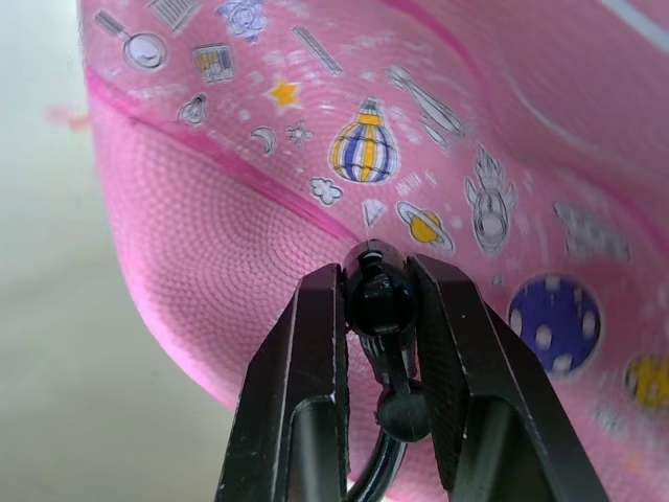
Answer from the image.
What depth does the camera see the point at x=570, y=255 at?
3.9 in
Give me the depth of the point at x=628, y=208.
3.2 in
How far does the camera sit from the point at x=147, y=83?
3.9 in
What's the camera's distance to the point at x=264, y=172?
4.6 in
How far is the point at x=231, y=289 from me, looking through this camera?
4.4 in
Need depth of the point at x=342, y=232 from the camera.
4.9 in
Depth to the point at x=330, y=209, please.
4.9 in
